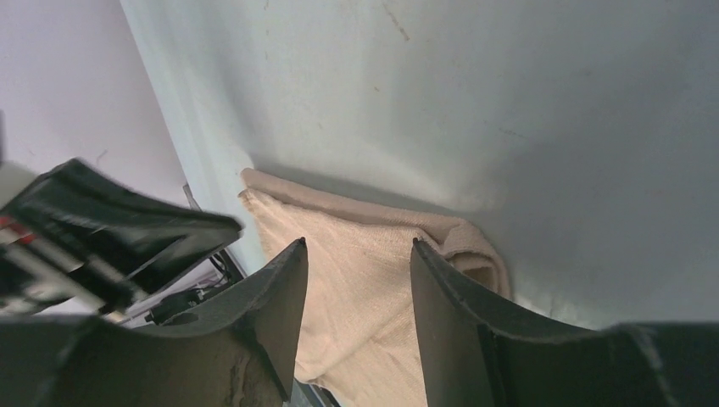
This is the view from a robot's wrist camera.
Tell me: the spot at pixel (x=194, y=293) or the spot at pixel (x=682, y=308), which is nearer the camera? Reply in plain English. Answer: The spot at pixel (x=682, y=308), it seems.
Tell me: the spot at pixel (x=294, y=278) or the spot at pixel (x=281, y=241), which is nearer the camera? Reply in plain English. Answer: The spot at pixel (x=294, y=278), it seems.
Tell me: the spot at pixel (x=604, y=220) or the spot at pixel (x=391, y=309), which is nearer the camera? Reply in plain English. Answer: The spot at pixel (x=604, y=220), it seems.
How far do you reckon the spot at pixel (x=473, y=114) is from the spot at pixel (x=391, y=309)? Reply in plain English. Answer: Best guess: 0.116 meters.
